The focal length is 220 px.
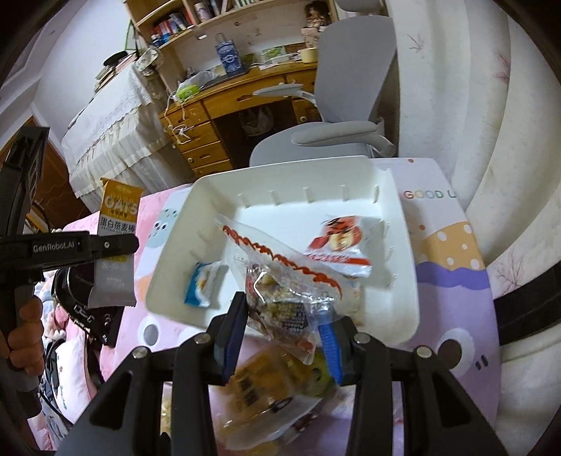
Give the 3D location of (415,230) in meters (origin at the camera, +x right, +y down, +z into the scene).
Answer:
(0.203, -0.016, 0.281)

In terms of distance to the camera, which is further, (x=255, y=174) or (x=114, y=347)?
(x=114, y=347)

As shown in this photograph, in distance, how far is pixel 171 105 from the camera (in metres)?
1.055

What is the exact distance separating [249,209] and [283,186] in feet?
0.279

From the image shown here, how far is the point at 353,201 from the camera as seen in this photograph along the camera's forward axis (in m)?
0.336

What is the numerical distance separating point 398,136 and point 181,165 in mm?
1423

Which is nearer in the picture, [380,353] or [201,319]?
[380,353]

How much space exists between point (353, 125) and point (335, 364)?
1.738ft

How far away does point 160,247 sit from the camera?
41.3 centimetres

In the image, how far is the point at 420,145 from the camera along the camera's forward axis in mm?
399

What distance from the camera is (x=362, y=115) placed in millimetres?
543

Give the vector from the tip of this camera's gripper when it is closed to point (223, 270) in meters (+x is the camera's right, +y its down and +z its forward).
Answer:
(-0.093, 0.010, 0.202)

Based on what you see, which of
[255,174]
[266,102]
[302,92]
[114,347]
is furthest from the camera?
[266,102]

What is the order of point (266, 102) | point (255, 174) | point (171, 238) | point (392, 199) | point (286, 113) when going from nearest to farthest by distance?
point (392, 199)
point (171, 238)
point (255, 174)
point (266, 102)
point (286, 113)

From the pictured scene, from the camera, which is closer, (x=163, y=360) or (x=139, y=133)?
(x=163, y=360)

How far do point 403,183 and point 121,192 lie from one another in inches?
16.38

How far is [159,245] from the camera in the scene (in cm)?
41.7

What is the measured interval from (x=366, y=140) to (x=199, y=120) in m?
1.023

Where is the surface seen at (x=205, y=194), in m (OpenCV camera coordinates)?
(-0.135, -0.084, 0.360)

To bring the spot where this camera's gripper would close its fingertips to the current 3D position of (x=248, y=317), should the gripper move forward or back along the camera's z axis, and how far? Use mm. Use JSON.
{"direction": "back", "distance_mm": 24}

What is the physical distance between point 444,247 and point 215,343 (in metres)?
0.322

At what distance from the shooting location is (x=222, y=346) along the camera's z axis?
0.073 m

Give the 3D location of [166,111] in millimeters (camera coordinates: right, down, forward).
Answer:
(-712, -804, 1015)

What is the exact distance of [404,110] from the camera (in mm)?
387

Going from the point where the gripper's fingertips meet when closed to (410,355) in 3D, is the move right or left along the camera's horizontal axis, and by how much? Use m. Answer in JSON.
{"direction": "right", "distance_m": 0.050}

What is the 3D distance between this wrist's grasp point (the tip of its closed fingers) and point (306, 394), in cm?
12.0

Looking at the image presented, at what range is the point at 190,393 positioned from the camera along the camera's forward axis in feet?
0.156
